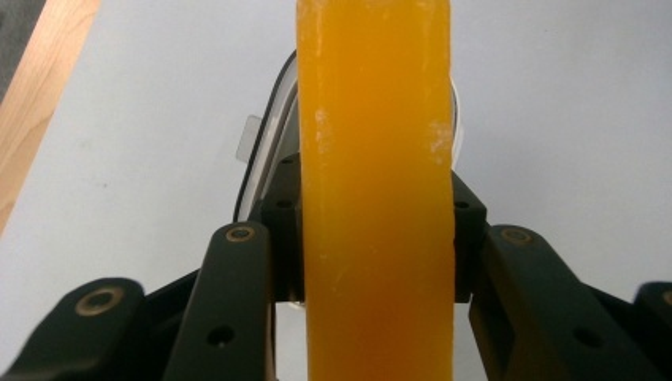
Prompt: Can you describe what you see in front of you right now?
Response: My dark gripper is around a long orange block that fills the middle of the view. Behind it, partly hidden, is a rounded object with a dark rim and a small pale tab, resting on a plain whitish surface. A wood-grained strip and a bit of grey show at the upper left.

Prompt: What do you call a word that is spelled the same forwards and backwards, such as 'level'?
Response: A word like that is called a palindrome.

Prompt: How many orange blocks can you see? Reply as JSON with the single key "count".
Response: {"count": 1}

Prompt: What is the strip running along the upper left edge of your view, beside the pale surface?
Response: It is a light brown strip with a wood-like grain.

Prompt: Check which of the spot at pixel 225,215 and the spot at pixel 279,253 is farther from the camera.
Response: the spot at pixel 225,215

Prompt: Please determine how far apart the spot at pixel 435,365 and the spot at pixel 279,253 are.
Response: ~4.4 centimetres

Prompt: What's the range from the camera to the orange block at 374,191?
Response: ~7.2 centimetres

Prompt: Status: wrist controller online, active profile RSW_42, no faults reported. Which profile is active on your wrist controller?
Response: The active profile is RSW_42.

Prompt: Can you estimate how far the orange block at 374,191 is from the spot at pixel 225,215?
Response: ~16.0 centimetres

